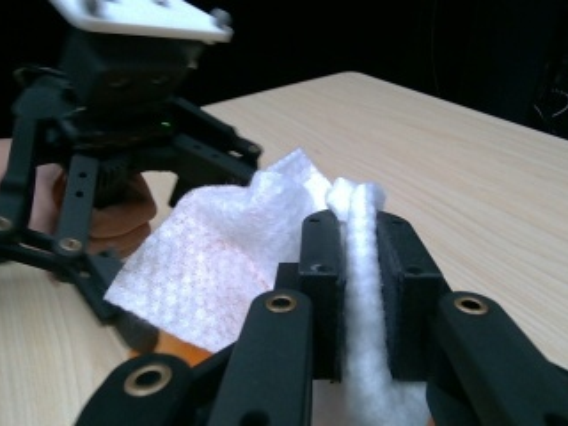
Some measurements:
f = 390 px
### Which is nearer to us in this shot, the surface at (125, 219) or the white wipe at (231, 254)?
The nearer one is the white wipe at (231, 254).

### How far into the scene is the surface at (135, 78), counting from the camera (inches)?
Roughly 6.4 in.

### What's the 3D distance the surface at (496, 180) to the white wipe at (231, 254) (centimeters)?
Around 36.2 cm.

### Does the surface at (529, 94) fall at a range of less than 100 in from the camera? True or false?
true

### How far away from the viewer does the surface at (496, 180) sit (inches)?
That's 15.1 in.

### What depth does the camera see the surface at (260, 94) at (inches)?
Its depth is about 24.9 in.

